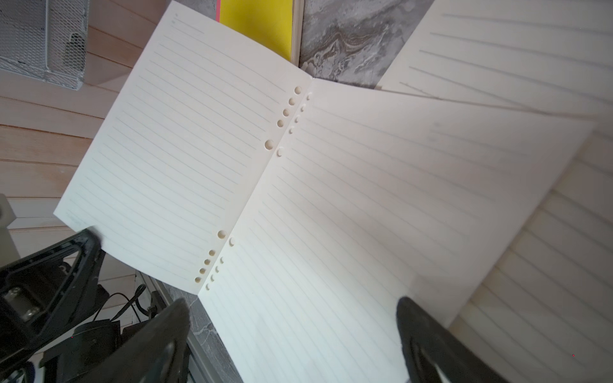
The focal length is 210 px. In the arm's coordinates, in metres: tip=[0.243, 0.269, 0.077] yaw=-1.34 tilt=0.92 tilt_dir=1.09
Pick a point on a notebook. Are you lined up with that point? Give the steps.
Notebook: pixel (288, 192)
Where the gripper would land if lowered straight down: (355, 283)
Offset right in the image ≈ -0.060 m
Offset up in the image ≈ 0.054 m
Image right, in the arm's axes = (cos(yaw), sin(yaw)) = (cos(-1.34), sin(-1.34)) = (0.229, -0.973)
Image up, in the arm's axes = (-sin(yaw), cos(yaw)) = (0.973, 0.229)
Move = offset right × image right + offset up × image up = -0.060 × (0.229, -0.973) + 0.054 × (0.973, 0.229) = (0.039, 0.071) m
New position = tip + move = (0.243, 0.269) + (0.039, 0.071) = (0.282, 0.340) m
Length of the move = √(0.039² + 0.071²) = 0.081 m
Lined up (within 0.02 m)? 0.081 ≥ 0.02, so no
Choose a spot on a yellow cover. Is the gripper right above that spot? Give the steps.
Yellow cover: pixel (260, 19)
Where the gripper would land if lowered straight down: (355, 283)
Offset right in the image ≈ -0.099 m
Offset up in the image ≈ 0.220 m
Image right, in the arm's axes = (cos(yaw), sin(yaw)) = (cos(-1.34), sin(-1.34)) = (0.229, -0.973)
Image up, in the arm's axes = (-sin(yaw), cos(yaw)) = (0.973, 0.229)
Move = offset right × image right + offset up × image up = -0.099 × (0.229, -0.973) + 0.220 × (0.973, 0.229) = (0.191, 0.147) m
New position = tip + move = (0.243, 0.269) + (0.191, 0.147) = (0.434, 0.416) m
Length of the move = √(0.191² + 0.147²) = 0.241 m
Lined up (within 0.02 m)? 0.241 ≥ 0.02, so no
